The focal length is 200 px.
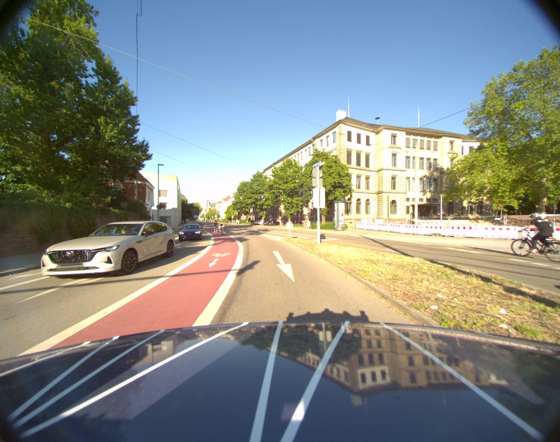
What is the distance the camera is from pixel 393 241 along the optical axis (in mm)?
15093

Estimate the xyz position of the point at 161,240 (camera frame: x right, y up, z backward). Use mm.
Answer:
(-5026, -721, -8240)

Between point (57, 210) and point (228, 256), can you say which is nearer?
point (228, 256)

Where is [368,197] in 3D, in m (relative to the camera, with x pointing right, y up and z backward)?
(17.20, 5.14, -38.70)

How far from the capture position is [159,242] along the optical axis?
8.09 meters

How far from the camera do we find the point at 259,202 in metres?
52.3

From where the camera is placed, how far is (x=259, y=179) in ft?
190

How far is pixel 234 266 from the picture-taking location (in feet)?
24.3

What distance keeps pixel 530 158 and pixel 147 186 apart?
178ft

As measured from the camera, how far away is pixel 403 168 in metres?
38.8

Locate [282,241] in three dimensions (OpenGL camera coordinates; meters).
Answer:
(0.10, -1.37, -14.73)

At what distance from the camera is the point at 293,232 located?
78.1 feet

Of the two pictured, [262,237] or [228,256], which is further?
[262,237]

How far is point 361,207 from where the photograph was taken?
126 feet

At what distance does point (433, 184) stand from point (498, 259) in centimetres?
4132

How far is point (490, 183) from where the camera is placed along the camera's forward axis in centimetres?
2366

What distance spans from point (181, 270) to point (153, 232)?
2247 mm

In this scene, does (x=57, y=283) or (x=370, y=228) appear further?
(x=370, y=228)

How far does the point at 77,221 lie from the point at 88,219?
0.73 m

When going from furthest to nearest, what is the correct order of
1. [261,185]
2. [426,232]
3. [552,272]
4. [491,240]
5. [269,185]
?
1. [261,185]
2. [269,185]
3. [426,232]
4. [491,240]
5. [552,272]

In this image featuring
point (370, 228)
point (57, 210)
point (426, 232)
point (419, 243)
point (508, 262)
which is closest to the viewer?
point (508, 262)

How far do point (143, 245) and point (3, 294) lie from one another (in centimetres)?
314

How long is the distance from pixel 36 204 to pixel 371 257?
54.6 feet
